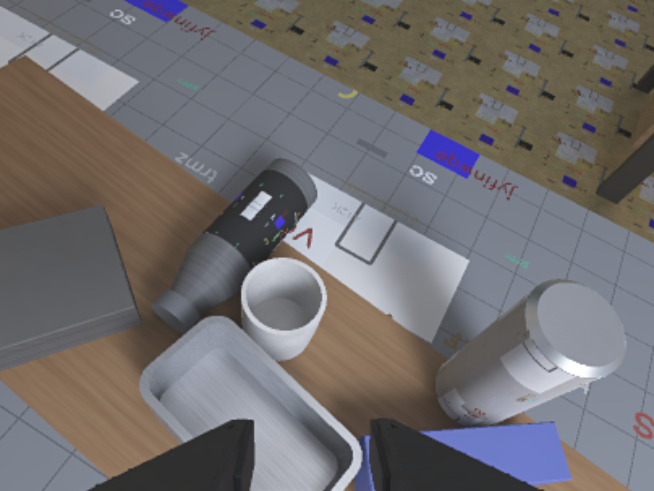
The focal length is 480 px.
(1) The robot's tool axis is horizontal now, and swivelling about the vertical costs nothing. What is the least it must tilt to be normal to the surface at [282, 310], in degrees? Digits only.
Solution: 90
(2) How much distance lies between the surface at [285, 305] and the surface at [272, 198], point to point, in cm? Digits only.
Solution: 8.0
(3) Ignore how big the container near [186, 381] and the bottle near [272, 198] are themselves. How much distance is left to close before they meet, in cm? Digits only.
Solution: 1.0
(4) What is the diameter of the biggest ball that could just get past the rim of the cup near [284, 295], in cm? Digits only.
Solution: 4.9
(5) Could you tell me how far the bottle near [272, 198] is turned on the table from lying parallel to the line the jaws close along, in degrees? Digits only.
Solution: 57
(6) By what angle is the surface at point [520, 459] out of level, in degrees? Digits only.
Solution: 0
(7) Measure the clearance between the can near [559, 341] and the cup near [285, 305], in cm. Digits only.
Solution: 9.4
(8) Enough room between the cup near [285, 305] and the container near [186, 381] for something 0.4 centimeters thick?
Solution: Yes.
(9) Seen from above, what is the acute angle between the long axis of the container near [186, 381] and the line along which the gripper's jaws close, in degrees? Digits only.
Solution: 42
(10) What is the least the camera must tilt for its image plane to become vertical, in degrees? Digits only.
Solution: 57
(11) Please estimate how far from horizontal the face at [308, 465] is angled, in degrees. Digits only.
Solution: 0
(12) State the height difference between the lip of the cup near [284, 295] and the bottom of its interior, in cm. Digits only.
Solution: 5.1
